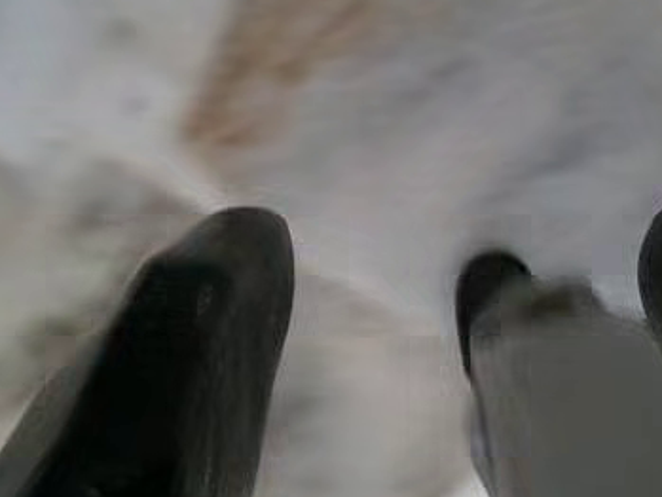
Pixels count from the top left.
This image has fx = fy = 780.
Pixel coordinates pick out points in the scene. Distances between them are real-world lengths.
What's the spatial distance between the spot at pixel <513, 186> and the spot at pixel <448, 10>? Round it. around 15 centimetres
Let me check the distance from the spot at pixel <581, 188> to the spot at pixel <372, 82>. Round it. around 19 centimetres
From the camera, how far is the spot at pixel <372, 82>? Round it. around 62 centimetres
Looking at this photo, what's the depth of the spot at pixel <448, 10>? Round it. around 60 centimetres
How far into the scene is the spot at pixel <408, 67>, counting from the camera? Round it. around 61 centimetres
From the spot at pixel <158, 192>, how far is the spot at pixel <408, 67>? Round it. around 24 centimetres
